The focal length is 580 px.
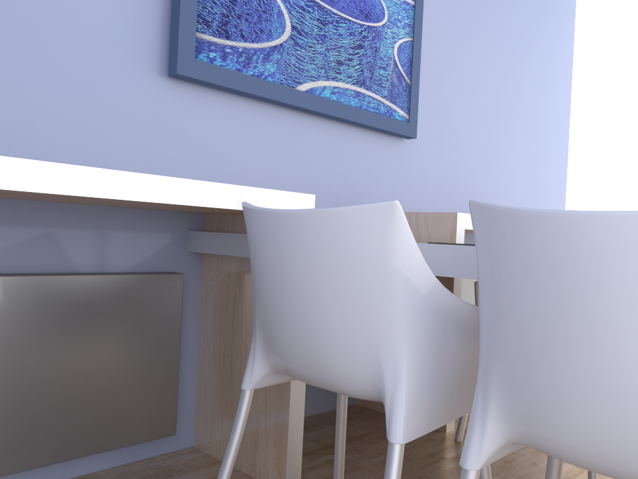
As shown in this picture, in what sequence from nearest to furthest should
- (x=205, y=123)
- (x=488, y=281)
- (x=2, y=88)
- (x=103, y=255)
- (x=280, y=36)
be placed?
(x=488, y=281)
(x=2, y=88)
(x=103, y=255)
(x=205, y=123)
(x=280, y=36)

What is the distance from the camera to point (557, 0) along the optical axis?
3.83 meters

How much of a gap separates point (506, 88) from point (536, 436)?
2908 millimetres

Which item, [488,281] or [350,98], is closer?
[488,281]

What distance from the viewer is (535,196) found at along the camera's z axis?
3.71 meters

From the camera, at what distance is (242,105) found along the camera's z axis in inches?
79.7

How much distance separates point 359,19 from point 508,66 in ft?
4.69

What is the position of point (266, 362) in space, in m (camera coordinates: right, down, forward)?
(-0.12, 0.28, 1.30)

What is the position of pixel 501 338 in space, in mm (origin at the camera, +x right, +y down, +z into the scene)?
(273, 148, 860)

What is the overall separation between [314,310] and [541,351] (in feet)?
1.44

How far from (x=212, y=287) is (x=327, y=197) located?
0.68 metres

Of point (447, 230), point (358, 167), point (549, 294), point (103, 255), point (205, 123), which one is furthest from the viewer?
point (358, 167)

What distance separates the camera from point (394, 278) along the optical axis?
102 cm

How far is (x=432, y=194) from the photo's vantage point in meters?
2.88

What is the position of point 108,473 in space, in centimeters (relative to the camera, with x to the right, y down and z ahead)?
(-61, 68, 169)

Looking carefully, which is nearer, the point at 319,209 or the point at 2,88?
the point at 319,209

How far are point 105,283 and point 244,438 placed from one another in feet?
2.04

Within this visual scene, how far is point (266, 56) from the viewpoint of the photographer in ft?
6.57

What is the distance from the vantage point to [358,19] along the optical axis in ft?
7.64

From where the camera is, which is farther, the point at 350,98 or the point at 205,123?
the point at 350,98

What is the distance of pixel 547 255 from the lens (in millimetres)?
763

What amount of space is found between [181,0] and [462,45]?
5.72 ft

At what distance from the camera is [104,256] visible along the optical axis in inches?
66.5
